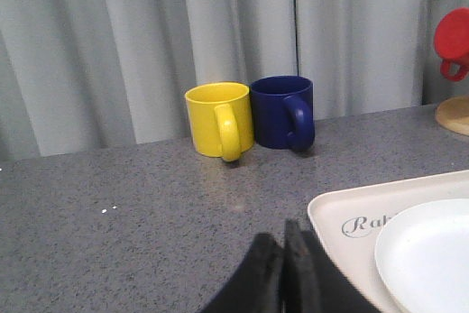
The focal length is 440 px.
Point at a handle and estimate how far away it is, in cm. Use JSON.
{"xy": [224, 112], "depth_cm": 56.2}
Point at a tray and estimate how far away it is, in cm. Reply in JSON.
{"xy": [348, 218], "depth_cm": 45.4}
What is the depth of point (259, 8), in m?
0.62
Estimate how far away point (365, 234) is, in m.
0.43
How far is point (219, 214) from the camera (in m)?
0.48
